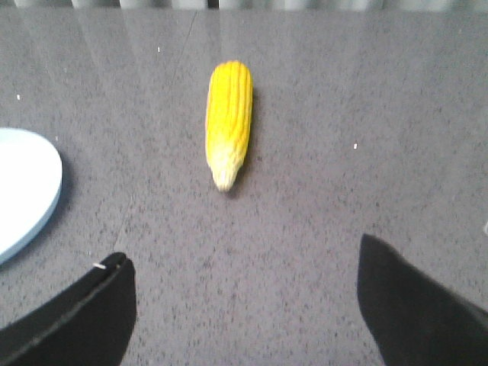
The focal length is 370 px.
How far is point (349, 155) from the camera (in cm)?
40.1
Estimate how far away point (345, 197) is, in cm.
36.2
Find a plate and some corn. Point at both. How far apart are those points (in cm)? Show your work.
Plate: pixel (31, 168), depth: about 39.1 cm
Corn: pixel (229, 101), depth: about 39.7 cm
Difference in the image plane: about 21.6 cm
Depth difference = 39.7 - 39.1 = 0.6 cm
Distance = sqrt(difference in the image plane^2 + depth difference^2) = sqrt(21.6^2 + 0.6^2) = 21.6 cm
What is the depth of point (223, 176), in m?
0.348
